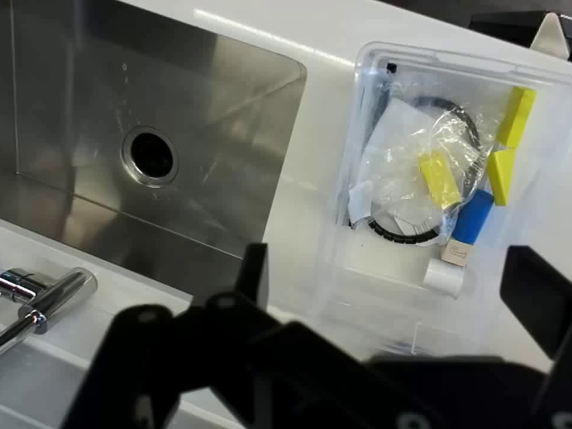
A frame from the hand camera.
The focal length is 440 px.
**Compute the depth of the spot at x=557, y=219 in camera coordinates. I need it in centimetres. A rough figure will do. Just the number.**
51

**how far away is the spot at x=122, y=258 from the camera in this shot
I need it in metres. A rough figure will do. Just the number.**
0.80

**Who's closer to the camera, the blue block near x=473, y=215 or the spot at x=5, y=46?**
blue block near x=473, y=215

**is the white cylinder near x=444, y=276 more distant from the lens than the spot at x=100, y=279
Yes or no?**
No

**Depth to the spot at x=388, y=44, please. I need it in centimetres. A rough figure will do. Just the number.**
47

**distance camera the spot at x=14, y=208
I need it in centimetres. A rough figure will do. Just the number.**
85

